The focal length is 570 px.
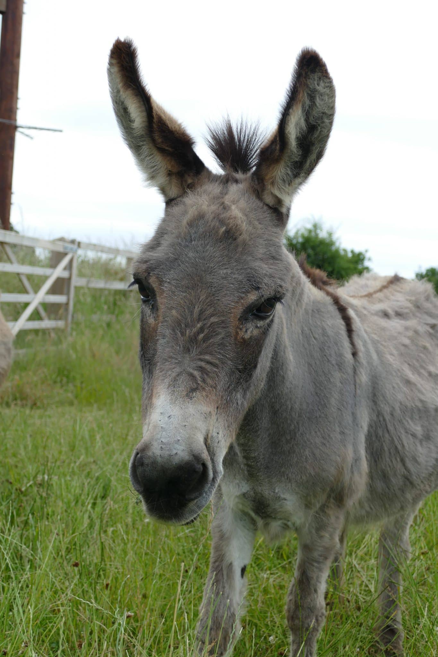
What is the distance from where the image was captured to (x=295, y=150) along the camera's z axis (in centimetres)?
224

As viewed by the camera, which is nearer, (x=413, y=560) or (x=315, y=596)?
(x=315, y=596)

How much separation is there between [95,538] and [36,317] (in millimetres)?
7019

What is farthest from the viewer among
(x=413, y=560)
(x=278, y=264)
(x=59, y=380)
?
(x=59, y=380)

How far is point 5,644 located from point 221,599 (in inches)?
35.7

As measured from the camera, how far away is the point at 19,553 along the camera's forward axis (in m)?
3.01

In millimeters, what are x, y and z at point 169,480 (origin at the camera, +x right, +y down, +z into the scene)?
(-138, 423, 1582)

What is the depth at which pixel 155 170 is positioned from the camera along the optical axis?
7.91 ft

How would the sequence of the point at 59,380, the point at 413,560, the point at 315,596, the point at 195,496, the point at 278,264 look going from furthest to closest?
the point at 59,380, the point at 413,560, the point at 315,596, the point at 278,264, the point at 195,496

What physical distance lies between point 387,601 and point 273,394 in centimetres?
177

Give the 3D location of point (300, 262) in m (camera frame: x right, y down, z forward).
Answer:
(0.45, -0.36, 3.09)

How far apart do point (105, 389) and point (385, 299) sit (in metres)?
4.15

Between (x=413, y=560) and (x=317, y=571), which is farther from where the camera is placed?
(x=413, y=560)

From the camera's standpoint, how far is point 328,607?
316 cm

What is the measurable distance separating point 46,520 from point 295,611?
162 cm

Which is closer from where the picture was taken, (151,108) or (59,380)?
(151,108)

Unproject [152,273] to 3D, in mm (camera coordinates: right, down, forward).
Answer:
(-230, -191, 1975)

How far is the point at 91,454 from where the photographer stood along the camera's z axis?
4555 millimetres

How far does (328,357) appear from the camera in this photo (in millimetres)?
2617

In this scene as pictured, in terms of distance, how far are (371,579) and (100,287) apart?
8517mm

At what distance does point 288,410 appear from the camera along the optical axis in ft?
7.89

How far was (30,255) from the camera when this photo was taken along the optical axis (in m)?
11.0

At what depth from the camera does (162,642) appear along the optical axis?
2.30 meters
